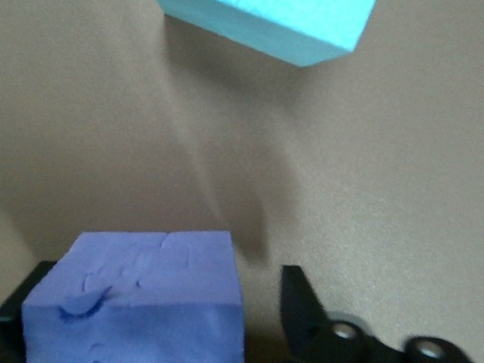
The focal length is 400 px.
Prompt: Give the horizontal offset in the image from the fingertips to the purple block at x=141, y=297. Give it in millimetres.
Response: Left 5 mm.

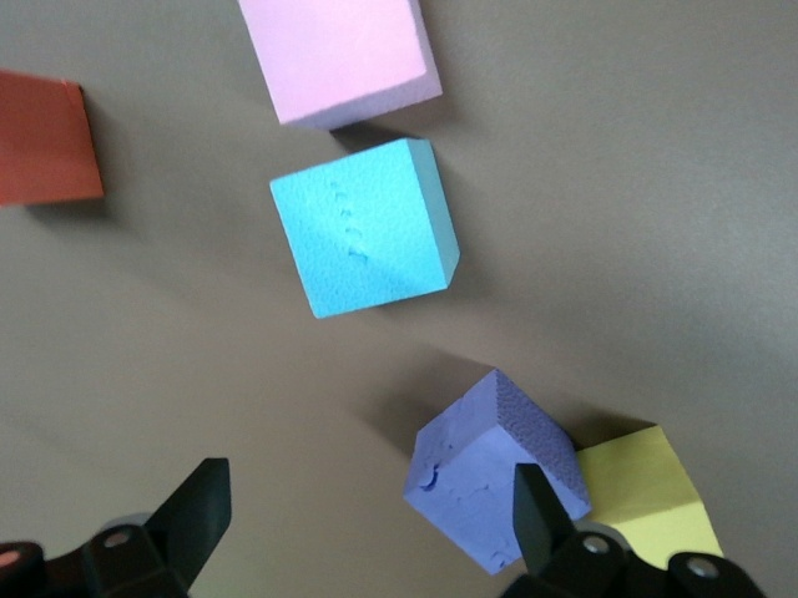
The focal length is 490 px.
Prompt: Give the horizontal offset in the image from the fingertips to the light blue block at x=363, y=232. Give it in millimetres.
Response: Left 5 mm.

